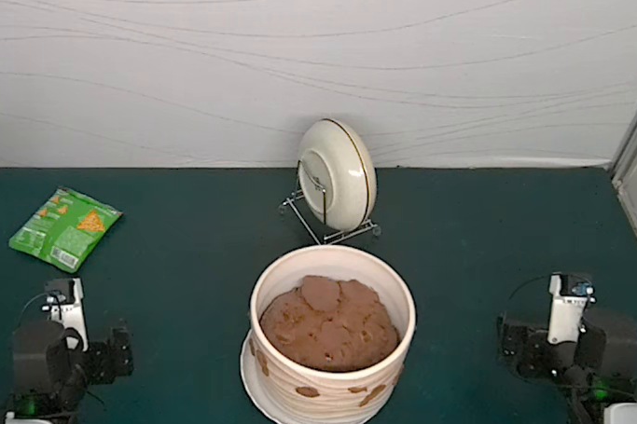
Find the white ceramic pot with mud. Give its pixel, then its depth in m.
(329, 339), 0.890 m
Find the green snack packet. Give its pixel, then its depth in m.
(66, 229), 1.115 m
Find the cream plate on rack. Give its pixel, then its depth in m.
(337, 180), 1.012 m
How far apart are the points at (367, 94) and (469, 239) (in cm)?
30.4
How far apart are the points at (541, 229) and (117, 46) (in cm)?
76.9
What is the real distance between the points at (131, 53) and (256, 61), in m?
0.203
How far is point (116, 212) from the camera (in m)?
1.169
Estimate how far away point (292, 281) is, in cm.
92.8
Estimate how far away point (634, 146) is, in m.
1.203
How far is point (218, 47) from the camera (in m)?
1.105
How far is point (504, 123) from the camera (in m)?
1.188
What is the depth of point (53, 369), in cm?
74.5
